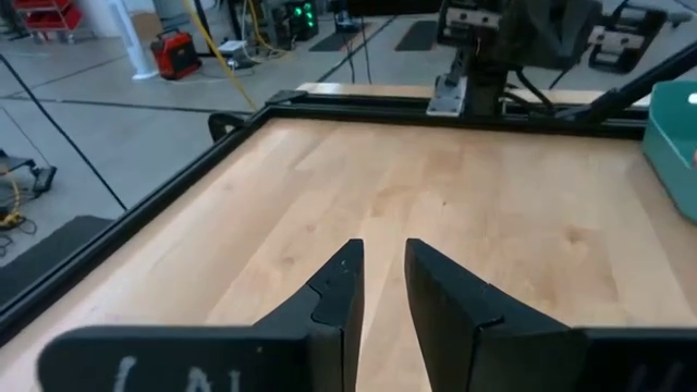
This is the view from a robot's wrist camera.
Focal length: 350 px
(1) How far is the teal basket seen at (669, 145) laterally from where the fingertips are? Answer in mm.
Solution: right: 320 millimeters
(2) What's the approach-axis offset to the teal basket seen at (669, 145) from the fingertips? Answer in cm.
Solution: about 26.6 centimeters
